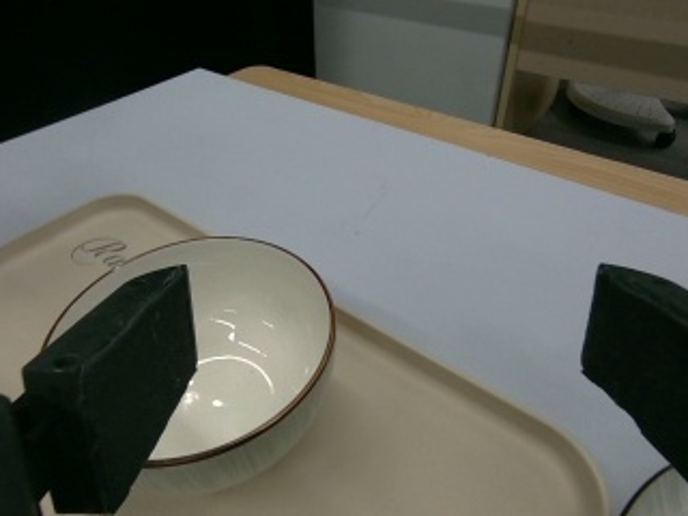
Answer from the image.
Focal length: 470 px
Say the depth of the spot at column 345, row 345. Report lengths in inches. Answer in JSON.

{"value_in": 10.0}

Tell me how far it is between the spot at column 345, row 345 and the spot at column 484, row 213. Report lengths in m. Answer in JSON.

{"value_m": 0.159}

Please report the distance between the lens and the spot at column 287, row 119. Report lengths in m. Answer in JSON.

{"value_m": 0.478}

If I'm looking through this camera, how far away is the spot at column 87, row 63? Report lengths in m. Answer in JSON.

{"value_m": 0.913}

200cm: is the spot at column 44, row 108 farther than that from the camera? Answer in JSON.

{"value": false}

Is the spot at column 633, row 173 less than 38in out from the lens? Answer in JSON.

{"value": true}

